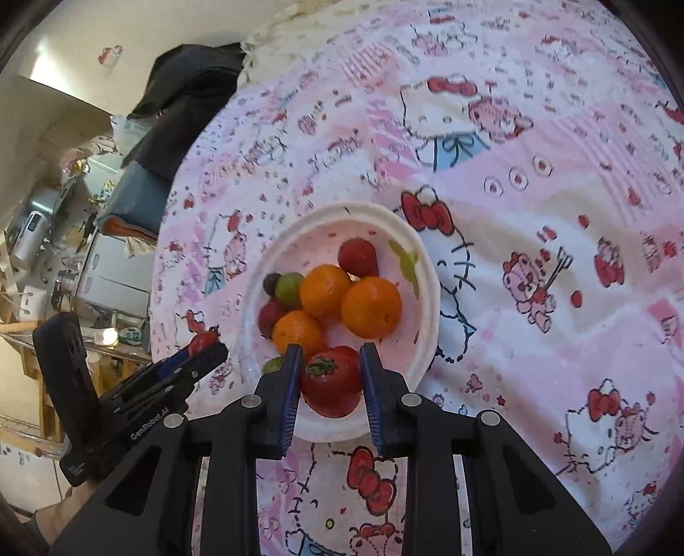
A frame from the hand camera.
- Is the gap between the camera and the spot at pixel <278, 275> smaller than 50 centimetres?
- Yep.
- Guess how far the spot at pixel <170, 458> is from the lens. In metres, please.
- 0.048 metres from the camera.
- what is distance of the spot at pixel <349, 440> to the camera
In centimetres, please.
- 17.8 centimetres.
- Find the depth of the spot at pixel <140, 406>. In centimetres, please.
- 12.6 centimetres.
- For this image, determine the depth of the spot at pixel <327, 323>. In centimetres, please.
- Roughly 21.6 centimetres from the viewpoint.
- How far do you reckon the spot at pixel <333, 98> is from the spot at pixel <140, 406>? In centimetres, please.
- roughly 41.4 centimetres
